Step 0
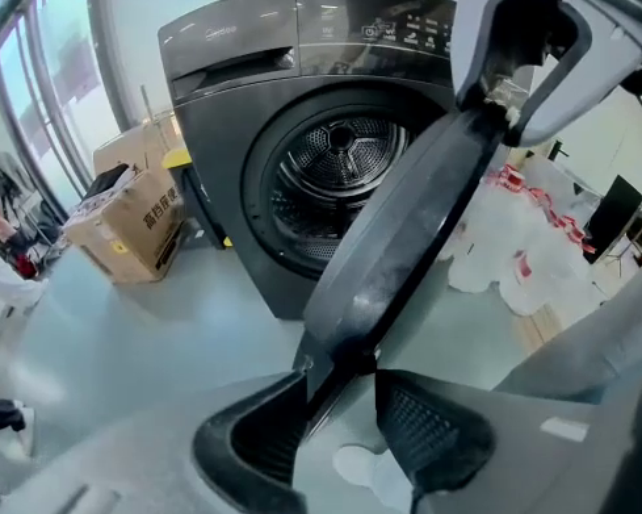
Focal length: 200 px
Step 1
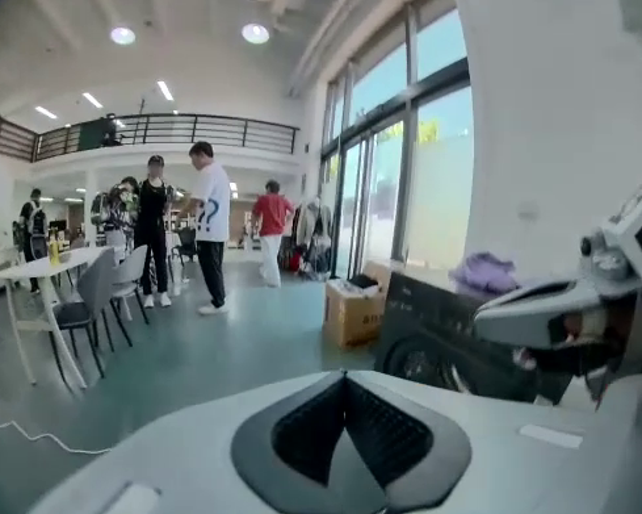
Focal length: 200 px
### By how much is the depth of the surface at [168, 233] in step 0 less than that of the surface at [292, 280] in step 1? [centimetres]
261.8 centimeters

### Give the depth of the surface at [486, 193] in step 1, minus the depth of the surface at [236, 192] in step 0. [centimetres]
63.9 centimeters

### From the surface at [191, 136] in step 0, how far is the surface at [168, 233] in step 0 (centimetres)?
102.4 centimeters

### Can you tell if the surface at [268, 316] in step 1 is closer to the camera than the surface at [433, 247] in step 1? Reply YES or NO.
NO

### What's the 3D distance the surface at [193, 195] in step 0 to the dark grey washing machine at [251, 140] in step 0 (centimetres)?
75.1 centimeters

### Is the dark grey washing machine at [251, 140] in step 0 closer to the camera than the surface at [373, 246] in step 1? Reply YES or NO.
YES

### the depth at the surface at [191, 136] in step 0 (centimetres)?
28.2 centimeters

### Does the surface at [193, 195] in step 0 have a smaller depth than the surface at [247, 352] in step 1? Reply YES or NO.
YES

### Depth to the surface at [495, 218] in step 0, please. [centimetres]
53.2 centimeters

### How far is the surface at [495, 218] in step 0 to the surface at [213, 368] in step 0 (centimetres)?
115.6 centimeters

